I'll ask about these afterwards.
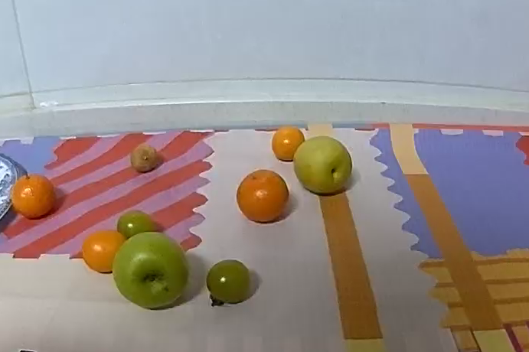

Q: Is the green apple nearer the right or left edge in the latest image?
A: Left.
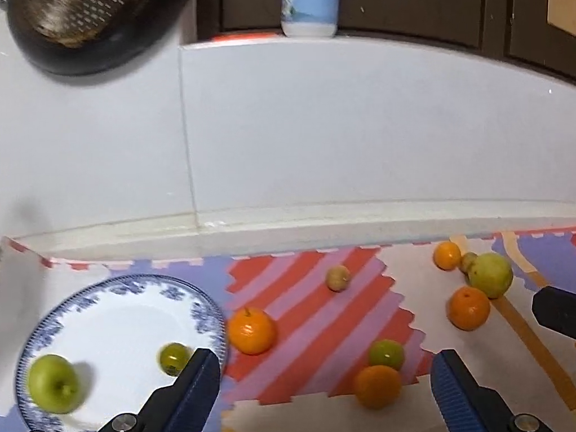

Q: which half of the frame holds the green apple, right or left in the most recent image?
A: Right.
